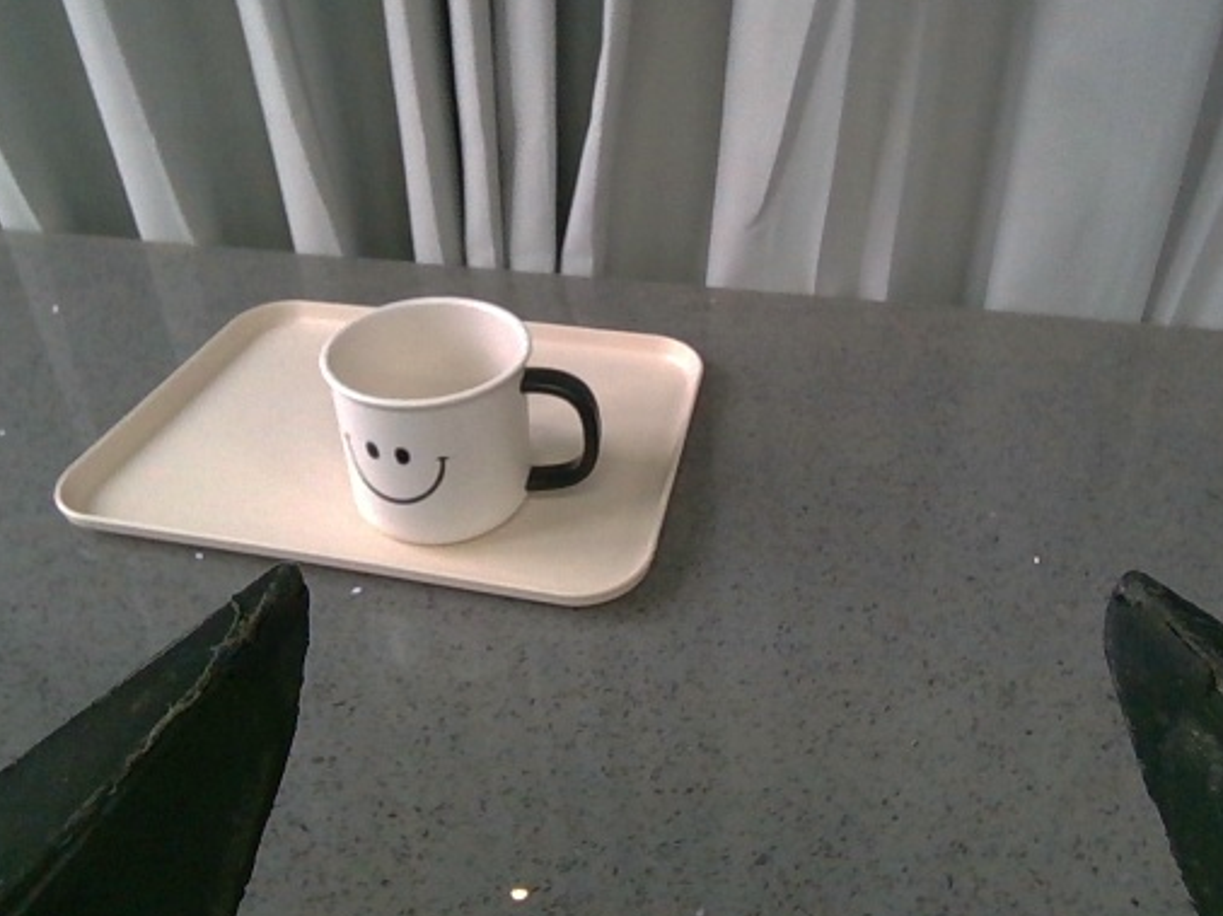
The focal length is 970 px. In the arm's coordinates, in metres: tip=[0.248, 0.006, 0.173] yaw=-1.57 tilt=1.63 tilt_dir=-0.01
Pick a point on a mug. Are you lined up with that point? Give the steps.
Mug: at (421, 455)
Spot straight below the gripper: below the image
Gap right in the image ~ -0.098 m
Gap up in the image ~ 0.272 m
Image right, in the arm's axes = (cos(yaw), sin(yaw)) = (cos(-1.57), sin(-1.57)) = (0.001, -1.000)
Image up, in the arm's axes = (-sin(yaw), cos(yaw)) = (1.000, 0.001)
Move = gap right * image right + gap up * image up = -0.098 * (0.001, -1.000) + 0.272 * (1.000, 0.001) = (0.272, 0.098) m
New position = tip + move = (0.248, 0.006) + (0.272, 0.098) = (0.520, 0.104) m
Distance to move = sqrt(0.272**2 + 0.098**2) = 0.289 m
Lined up (within 0.02 m)? 0.289 >= 0.02, so no
